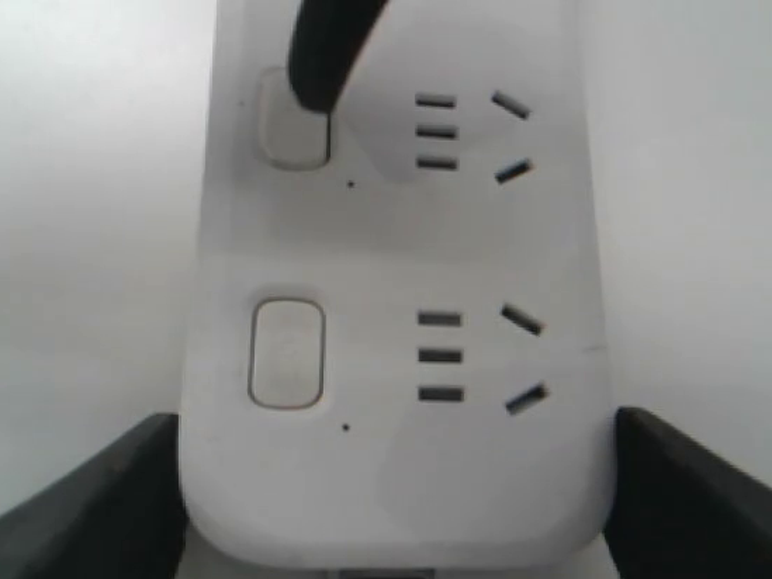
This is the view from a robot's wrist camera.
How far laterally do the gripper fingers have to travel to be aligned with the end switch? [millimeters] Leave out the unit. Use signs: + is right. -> -17
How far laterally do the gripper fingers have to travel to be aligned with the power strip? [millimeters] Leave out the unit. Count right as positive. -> -1
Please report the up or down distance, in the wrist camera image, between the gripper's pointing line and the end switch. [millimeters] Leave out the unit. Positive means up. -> 27
